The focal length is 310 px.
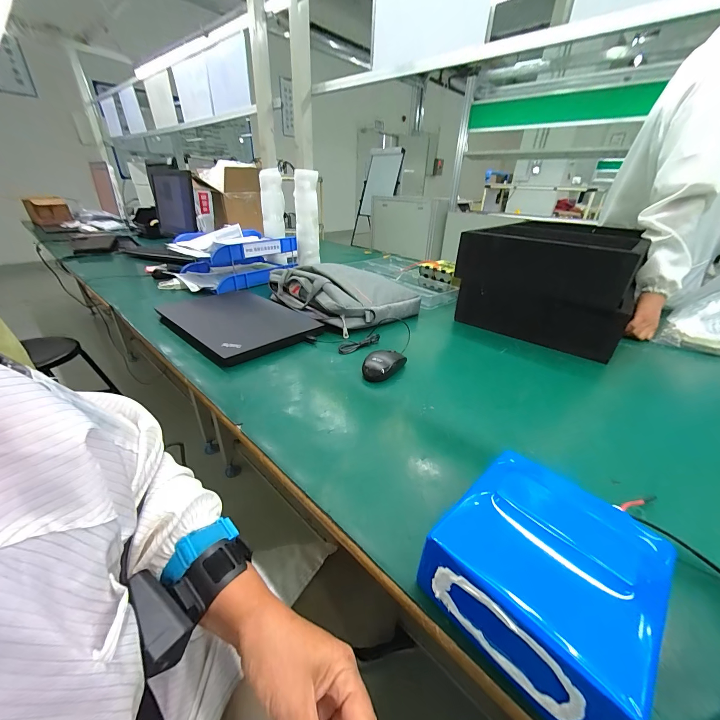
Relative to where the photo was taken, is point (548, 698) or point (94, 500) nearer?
point (94, 500)

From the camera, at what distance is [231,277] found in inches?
39.37

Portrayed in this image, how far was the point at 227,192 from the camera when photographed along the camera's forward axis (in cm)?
139.9

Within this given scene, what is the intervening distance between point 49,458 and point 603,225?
137.8 centimetres

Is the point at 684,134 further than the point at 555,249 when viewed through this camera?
Yes

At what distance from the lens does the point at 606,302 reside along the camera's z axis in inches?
25.33

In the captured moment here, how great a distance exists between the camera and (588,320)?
0.673 meters

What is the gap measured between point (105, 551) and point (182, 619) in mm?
107

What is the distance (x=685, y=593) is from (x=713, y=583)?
0.103 ft

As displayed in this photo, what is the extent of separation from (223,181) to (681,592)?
175.1cm

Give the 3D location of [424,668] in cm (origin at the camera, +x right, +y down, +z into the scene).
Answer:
(15.7, 75.5, 76.0)

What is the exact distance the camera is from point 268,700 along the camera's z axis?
21.2cm

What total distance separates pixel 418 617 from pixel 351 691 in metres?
0.071

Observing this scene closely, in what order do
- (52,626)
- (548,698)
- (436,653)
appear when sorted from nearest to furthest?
(52,626) → (548,698) → (436,653)

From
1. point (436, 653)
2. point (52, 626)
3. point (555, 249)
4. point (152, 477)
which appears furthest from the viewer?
point (436, 653)

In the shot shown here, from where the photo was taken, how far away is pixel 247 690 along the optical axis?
0.401m

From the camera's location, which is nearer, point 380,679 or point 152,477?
point 152,477

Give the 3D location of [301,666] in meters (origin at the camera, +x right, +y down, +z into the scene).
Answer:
(-0.043, 0.222, 0.226)

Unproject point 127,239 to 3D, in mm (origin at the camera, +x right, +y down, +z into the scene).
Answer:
(-1275, -660, 1702)

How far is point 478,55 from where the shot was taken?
600mm

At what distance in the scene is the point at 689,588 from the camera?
0.965 ft

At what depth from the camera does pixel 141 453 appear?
11.71 inches

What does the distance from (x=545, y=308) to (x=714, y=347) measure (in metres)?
0.419
